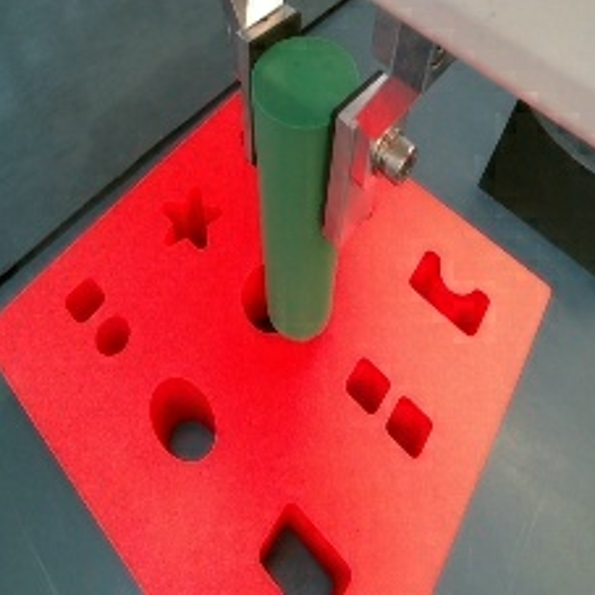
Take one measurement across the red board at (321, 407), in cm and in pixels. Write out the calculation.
Actual span ≈ 24.2 cm
Edges: (41, 275), (475, 479)
Span in pixels = √((475 - 41)² + (479 - 275)²) = 480 px
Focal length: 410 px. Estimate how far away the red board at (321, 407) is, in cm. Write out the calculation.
Distance from the camera = focal length × actual span / span in pixels = 410 × 24.2 / 480 = 20.7 cm
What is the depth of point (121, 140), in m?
0.324
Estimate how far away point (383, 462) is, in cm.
19.4
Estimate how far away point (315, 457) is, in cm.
19.4
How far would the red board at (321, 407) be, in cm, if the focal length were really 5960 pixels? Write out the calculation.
Distance from the camera = focal length × actual span / span in pixels = 5960 × 24.2 / 480 = 300.5 cm
